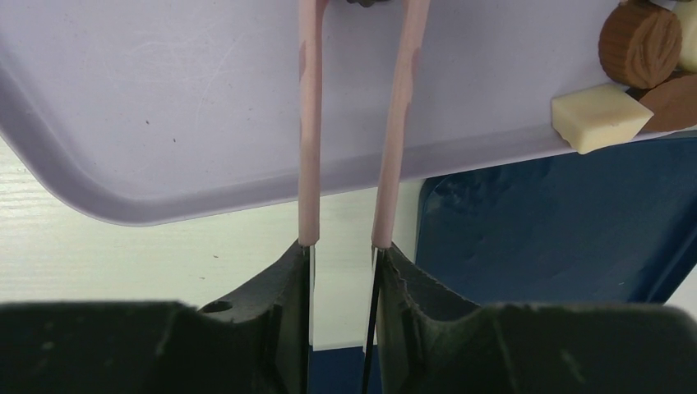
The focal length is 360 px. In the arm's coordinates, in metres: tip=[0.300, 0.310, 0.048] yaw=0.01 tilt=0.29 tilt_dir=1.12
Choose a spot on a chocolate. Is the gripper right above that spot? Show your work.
Chocolate: pixel (669, 98)
Going straight down, the gripper lands at: (333, 189)
Gap right in the image ~ 0.139 m
Gap up in the image ~ 0.050 m
Image right, in the arm's axes = (cos(yaw), sin(yaw)) = (cos(0.01), sin(0.01)) = (1.000, 0.010)
Image up, in the arm's axes = (-sin(yaw), cos(yaw)) = (-0.010, 1.000)
Move = gap right * image right + gap up * image up = 0.139 * (1.000, 0.010) + 0.050 * (-0.010, 1.000) = (0.139, 0.051) m
Target = tip + move = (0.300, 0.310) + (0.139, 0.051) = (0.439, 0.361) m
Length of the move = sqrt(0.139**2 + 0.051**2) = 0.148 m
Lined up (within 0.02 m)? 0.148 >= 0.02, so no
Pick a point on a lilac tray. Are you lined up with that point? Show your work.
Lilac tray: pixel (149, 85)
Going straight down, the gripper lands at: (333, 189)
Gap right in the image ~ -0.071 m
Gap up in the image ~ 0.056 m
Image right, in the arm's axes = (cos(yaw), sin(yaw)) = (cos(0.01), sin(0.01)) = (1.000, 0.010)
Image up, in the arm's axes = (-sin(yaw), cos(yaw)) = (-0.010, 1.000)
Move = gap right * image right + gap up * image up = -0.071 * (1.000, 0.010) + 0.056 * (-0.010, 1.000) = (-0.072, 0.055) m
Target = tip + move = (0.300, 0.310) + (-0.072, 0.055) = (0.228, 0.365) m
Length of the move = sqrt((-0.072)**2 + 0.055**2) = 0.091 m
Lined up (within 0.02 m)? 0.091 >= 0.02, so no
